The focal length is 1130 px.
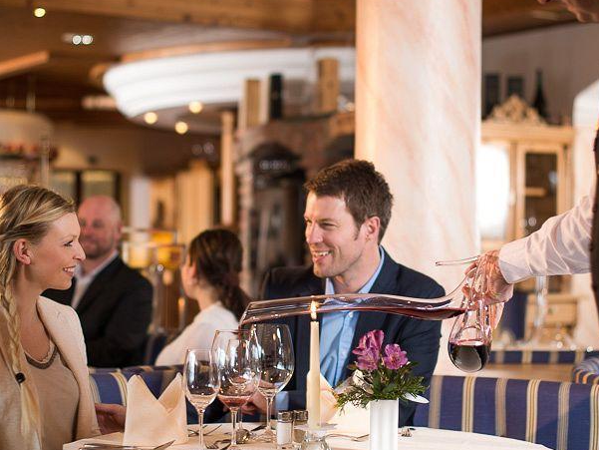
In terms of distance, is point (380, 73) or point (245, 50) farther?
point (245, 50)

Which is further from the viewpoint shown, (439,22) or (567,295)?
(567,295)

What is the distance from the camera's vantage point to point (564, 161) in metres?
8.86

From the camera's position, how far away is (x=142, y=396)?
2.42m

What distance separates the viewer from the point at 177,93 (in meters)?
12.0

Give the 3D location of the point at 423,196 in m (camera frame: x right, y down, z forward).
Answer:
(0.51, -0.12, 4.70)

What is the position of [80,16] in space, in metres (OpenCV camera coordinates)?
(-1.90, -1.81, 9.75)

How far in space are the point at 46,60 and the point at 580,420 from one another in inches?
373

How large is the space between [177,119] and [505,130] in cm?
645

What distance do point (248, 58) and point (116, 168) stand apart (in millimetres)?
6660

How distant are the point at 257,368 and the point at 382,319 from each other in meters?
0.94

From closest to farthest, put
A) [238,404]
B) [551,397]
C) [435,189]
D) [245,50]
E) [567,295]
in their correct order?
[238,404] → [551,397] → [435,189] → [567,295] → [245,50]

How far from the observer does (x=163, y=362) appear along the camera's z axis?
409cm

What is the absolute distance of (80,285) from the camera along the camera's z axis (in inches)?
215

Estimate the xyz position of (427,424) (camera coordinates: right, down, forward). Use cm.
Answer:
(40, 62, 351)

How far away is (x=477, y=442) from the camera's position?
2.54 metres

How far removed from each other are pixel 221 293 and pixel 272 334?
1.77 m

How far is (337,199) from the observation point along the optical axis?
3.37 metres

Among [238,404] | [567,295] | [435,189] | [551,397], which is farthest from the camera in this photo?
[567,295]

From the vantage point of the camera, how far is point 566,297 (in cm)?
857

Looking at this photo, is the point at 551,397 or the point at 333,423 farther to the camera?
the point at 551,397

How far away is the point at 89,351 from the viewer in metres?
5.08

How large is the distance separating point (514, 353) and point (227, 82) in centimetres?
762
